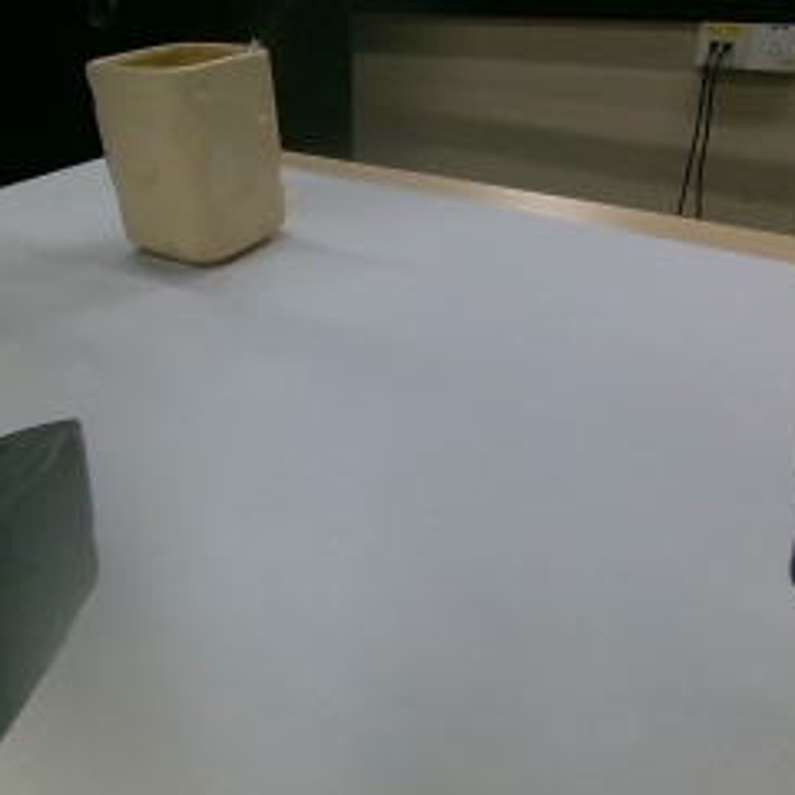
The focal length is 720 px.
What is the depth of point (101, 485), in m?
0.26
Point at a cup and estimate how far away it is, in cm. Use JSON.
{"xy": [183, 94], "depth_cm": 36.4}
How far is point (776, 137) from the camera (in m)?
1.29
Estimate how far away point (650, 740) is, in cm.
16.9
